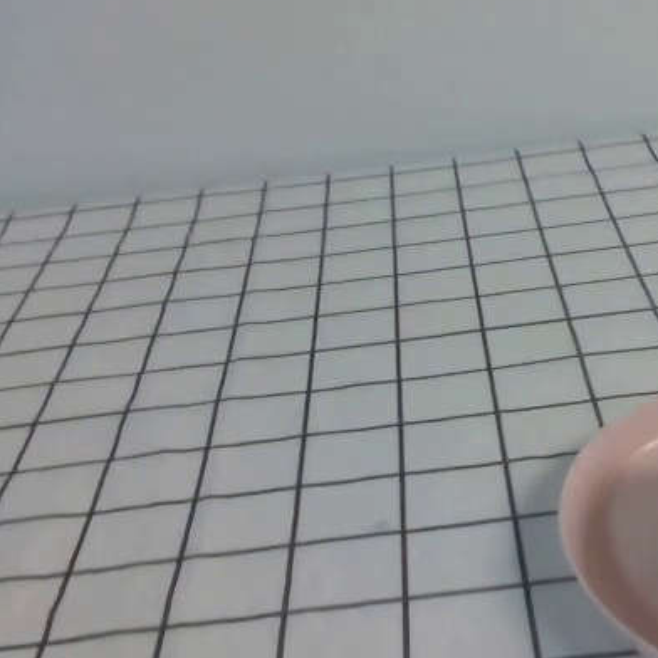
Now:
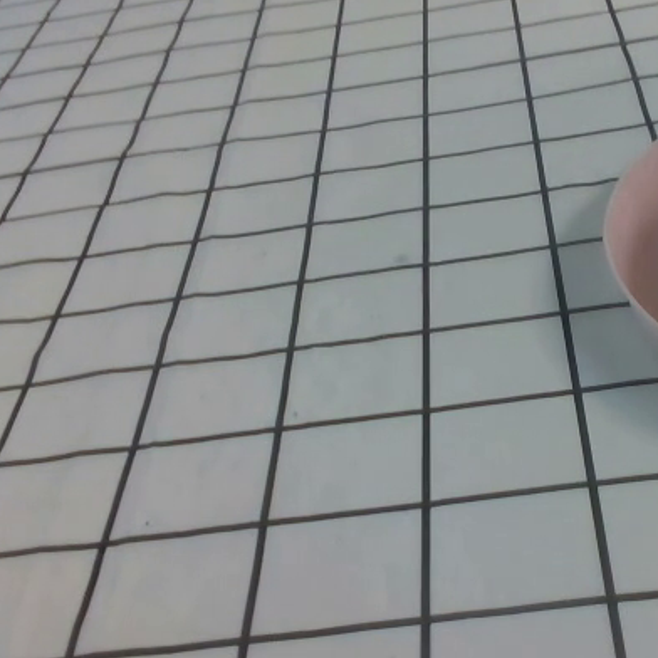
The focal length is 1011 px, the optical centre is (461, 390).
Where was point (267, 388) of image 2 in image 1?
[265, 651]
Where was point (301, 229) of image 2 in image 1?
[291, 491]
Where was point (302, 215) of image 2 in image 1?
[292, 477]
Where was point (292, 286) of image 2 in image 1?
[285, 548]
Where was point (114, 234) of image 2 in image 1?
[120, 490]
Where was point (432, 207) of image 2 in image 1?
[407, 473]
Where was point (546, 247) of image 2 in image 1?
[508, 519]
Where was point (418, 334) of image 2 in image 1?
[398, 602]
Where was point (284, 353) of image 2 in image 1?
[279, 617]
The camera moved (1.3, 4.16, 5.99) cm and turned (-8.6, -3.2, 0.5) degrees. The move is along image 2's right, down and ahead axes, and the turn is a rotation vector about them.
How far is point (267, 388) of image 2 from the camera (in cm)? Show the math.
Match in image 1: (265, 651)
Lens distortion: small
With the camera's turn undone = (265, 651) rotated by (8.6, 3.2, -0.5) degrees = (329, 494)
Parallax in y = 494 - 388 = 106 px
Pixels from centre = 494 - 390 = 104 px
Depth = (focal length * move down - pixels from centre * move ahead) / parallax = (1011 * 4.16 - 104 * 5.99) / 106 = (4205.76 - 622.96) / 106 = 3582.8 / 106 = 33.8 cm
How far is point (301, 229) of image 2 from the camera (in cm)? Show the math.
Match in image 1: (291, 491)
Lens distortion: small
With the camera's turn undone = (291, 491) rotated by (8.6, 3.2, -0.5) degrees = (349, 340)
Parallax in y = 340 - 229 = 111 px
Pixels from centre = 340 - 390 = -50 px
Depth = (focal length * move down - pixels from centre * move ahead) / parallax = (1011 * 4.16 - (-50) * 5.99) / 111 = (4205.76 - (-299.5)) / 111 = 4505.26 / 111 = 40.6 cm
